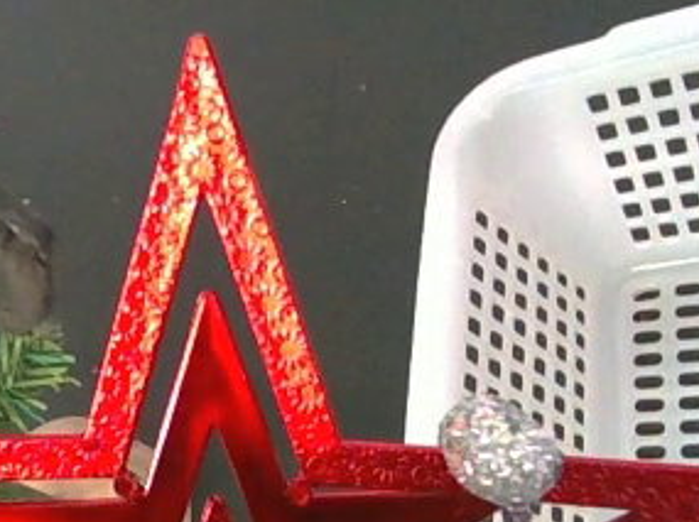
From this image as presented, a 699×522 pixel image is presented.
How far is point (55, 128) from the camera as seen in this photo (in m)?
0.657

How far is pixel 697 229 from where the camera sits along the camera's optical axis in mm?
397

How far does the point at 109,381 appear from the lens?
0.268ft

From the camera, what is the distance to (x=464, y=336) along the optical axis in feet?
1.089

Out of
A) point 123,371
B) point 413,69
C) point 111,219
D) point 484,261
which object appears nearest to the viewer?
point 123,371

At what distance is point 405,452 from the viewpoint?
0.085 metres

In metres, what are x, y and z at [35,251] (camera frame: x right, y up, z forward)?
(-0.034, 0.001, 0.101)

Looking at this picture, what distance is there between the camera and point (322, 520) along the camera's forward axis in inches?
3.47

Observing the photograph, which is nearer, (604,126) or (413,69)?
(604,126)

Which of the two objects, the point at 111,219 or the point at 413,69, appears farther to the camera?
the point at 111,219

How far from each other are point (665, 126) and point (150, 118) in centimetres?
34.7

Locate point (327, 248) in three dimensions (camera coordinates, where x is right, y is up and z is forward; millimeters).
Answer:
(-13, 6, 501)

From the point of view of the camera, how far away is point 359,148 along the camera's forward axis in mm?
523

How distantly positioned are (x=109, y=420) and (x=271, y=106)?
497 millimetres

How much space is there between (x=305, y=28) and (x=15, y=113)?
242 millimetres

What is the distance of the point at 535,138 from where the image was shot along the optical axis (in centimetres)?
37.0

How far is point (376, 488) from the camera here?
0.086 m

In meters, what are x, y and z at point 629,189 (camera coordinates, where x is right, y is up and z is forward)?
(0.104, 0.026, 0.388)

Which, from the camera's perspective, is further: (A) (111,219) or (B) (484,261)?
(A) (111,219)

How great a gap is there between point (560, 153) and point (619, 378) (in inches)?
3.70

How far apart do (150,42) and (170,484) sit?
599mm

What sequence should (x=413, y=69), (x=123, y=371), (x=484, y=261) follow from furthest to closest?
(x=413, y=69)
(x=484, y=261)
(x=123, y=371)
